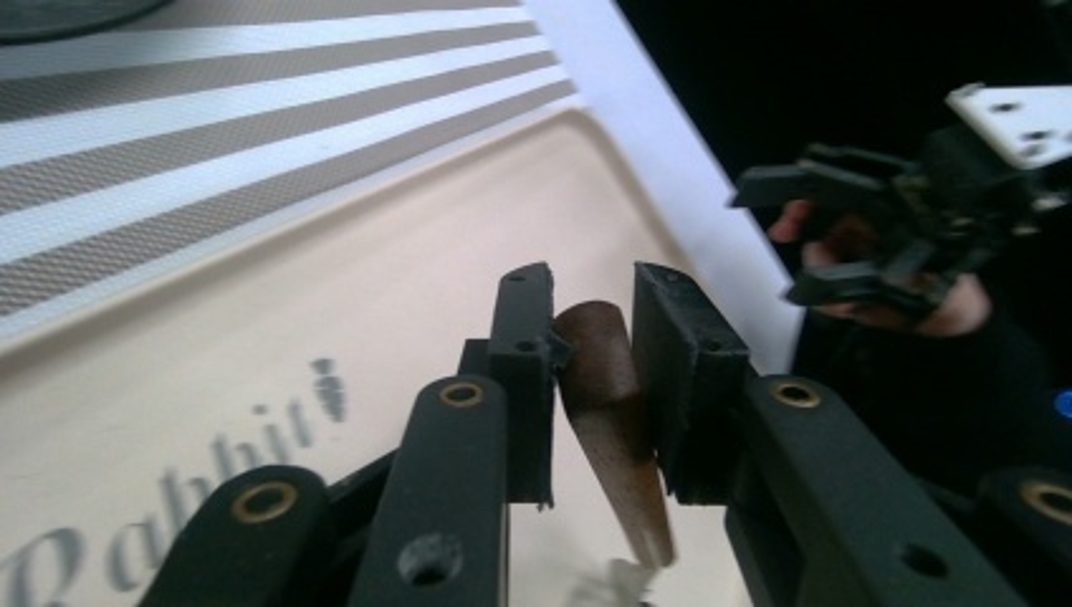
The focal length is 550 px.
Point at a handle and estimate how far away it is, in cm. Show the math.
Position in the image: (608, 380)
Opposite edges: (583, 444), (645, 429)
Size in pixels = sqrt((645 - 583)^2 + (444 - 429)^2) = 64 px
Real size: about 1.1 cm
Depth = focal length * real size / size in pixels = 550 * 1.1 / 64 = 9.5 cm
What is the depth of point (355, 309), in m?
0.185
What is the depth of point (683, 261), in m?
0.364
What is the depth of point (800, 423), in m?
0.066
